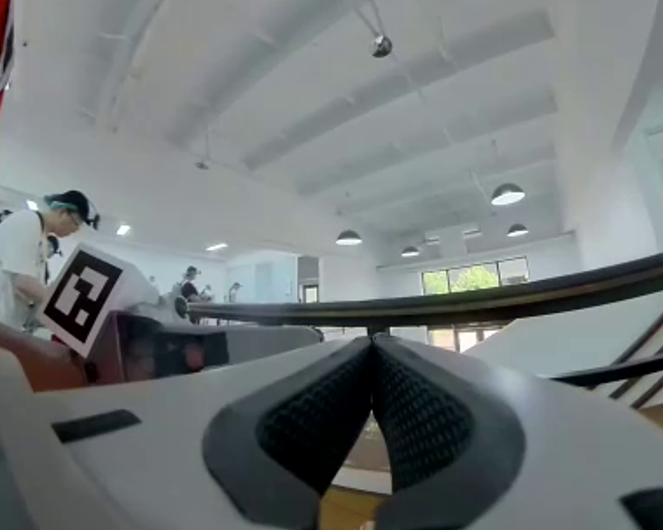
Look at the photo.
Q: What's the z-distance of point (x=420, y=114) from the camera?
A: ~331.5 cm
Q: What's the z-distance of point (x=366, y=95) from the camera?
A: ~310.5 cm
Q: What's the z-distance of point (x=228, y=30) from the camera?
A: ~201.7 cm
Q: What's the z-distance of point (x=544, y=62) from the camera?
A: ~204.9 cm
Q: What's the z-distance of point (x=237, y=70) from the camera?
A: ~259.3 cm
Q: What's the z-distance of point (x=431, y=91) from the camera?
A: ~289.6 cm
